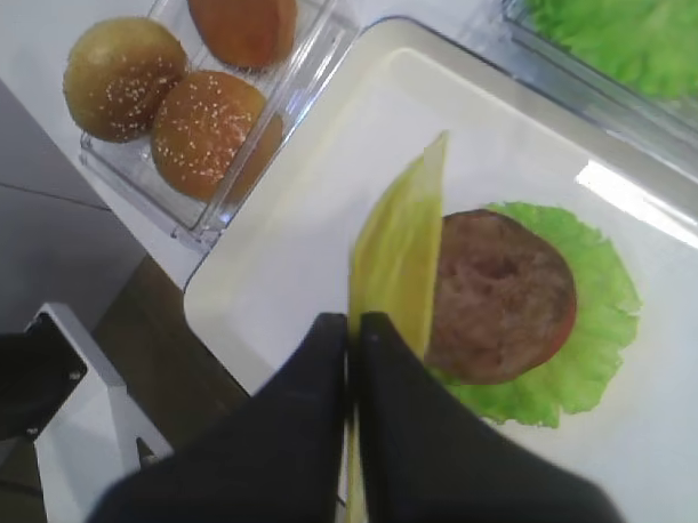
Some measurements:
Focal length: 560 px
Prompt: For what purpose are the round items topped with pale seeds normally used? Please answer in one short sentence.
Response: They are normally used to enclose the fillings of a burger or sandwich.

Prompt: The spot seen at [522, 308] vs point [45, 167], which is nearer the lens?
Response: the spot seen at [522, 308]

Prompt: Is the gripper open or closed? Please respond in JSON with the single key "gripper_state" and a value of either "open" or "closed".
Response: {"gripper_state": "closed"}

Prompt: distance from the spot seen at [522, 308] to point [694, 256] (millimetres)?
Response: 94mm

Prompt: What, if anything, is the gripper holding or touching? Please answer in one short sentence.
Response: The gripper is holding a thin, flat yellow item that resembles a slice of cheese.

